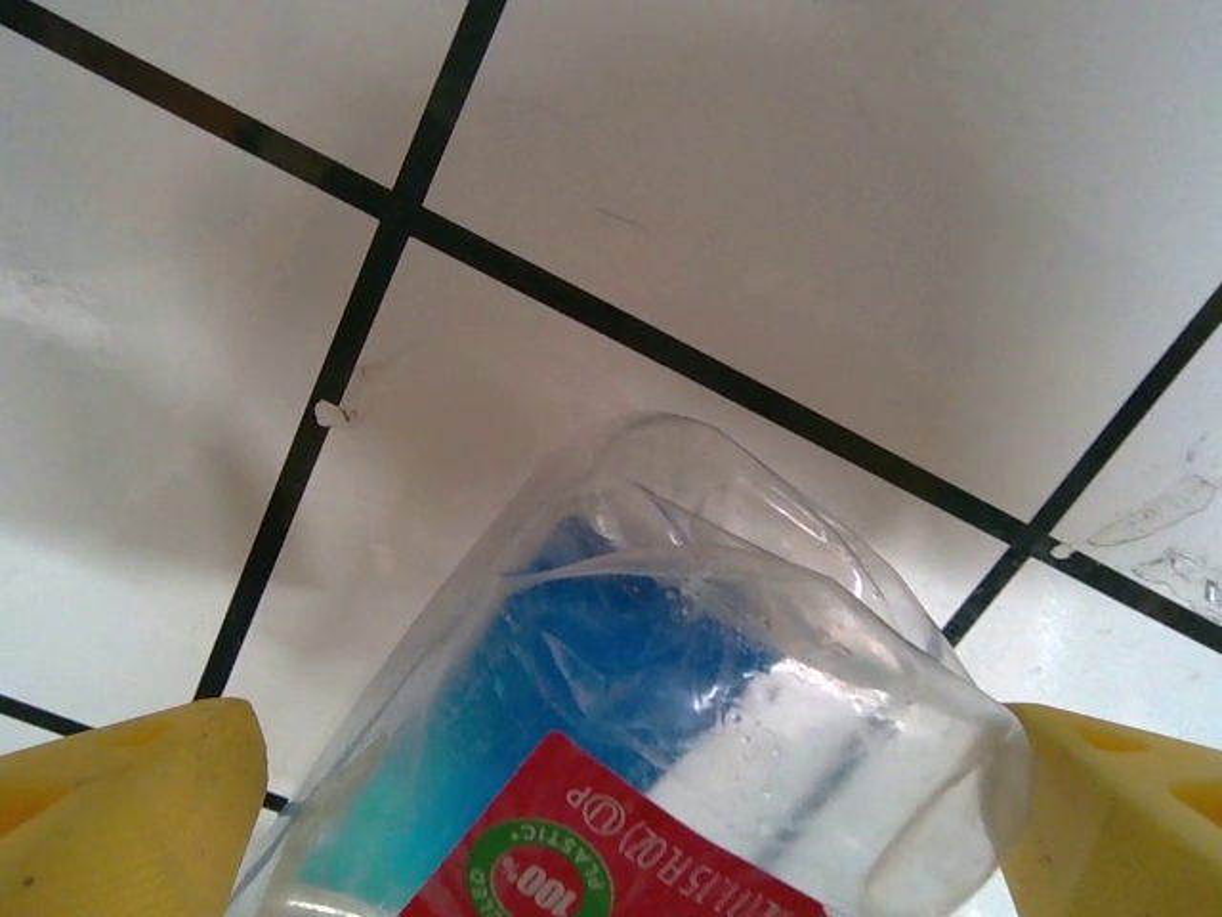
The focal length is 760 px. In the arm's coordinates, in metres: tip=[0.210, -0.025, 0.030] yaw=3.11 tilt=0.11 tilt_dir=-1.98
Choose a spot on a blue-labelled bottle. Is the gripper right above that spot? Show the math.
Blue-labelled bottle: pixel (648, 669)
Spot straight below the gripper: (618, 738)
Error right in the image ~ 0.003 m
Error up in the image ~ 0.015 m
Image right, in the arm's axes = (cos(yaw), sin(yaw)) = (cos(3.11), sin(3.11)) = (-1.000, 0.032)
Image up, in the arm's axes = (-sin(yaw), cos(yaw)) = (-0.032, -1.000)
Move = error right * image right + error up * image up = 0.003 * (-1.000, 0.032) + 0.015 * (-0.032, -1.000) = (-0.003, -0.015) m
Target = tip + move = (0.210, -0.025) + (-0.003, -0.015) = (0.207, -0.040) m
Distance to move = sqrt((-0.003)**2 + (-0.015)**2) = 0.015 m
Lined up (within 0.02 m)? 0.015 < 0.02, so yes
